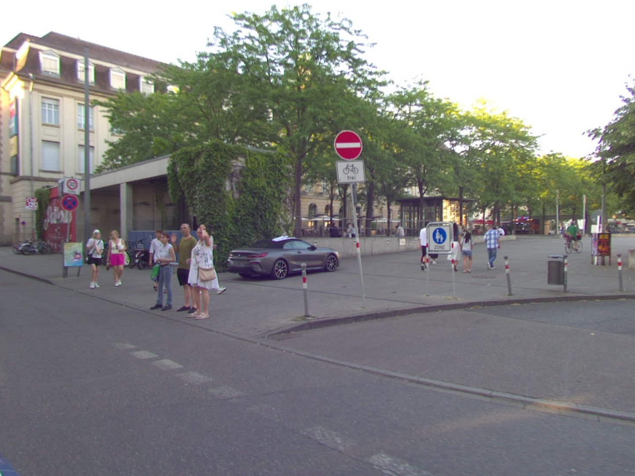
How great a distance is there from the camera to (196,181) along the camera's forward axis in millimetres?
18124

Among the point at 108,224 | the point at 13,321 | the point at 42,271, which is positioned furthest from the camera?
the point at 108,224

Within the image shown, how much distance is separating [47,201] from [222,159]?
25478 millimetres

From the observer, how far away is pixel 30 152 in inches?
1825

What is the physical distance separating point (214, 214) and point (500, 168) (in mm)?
30170

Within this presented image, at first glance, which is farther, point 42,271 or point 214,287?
point 42,271

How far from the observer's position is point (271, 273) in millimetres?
14416

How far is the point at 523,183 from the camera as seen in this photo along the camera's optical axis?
42061 millimetres

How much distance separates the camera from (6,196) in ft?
163

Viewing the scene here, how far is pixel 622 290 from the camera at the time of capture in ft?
35.6

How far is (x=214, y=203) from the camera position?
1732cm

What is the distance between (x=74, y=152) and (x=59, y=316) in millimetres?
46848

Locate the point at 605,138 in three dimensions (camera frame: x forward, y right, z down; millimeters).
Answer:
(16032, 10824, -3633)

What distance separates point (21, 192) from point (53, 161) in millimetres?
4484

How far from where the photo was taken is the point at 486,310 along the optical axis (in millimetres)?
8992

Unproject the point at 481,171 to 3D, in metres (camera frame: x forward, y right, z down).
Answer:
(37.10, 14.17, -5.53)

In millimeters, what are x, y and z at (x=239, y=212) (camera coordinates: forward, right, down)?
(17970, -3165, -1036)

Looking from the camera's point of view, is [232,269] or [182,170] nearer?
[232,269]

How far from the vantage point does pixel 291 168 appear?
2014 cm

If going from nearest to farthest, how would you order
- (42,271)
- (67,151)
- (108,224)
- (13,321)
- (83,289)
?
(13,321)
(83,289)
(42,271)
(108,224)
(67,151)

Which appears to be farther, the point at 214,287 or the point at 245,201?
the point at 245,201

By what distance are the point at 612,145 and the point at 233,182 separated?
15757 millimetres

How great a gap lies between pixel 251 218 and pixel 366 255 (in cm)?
785
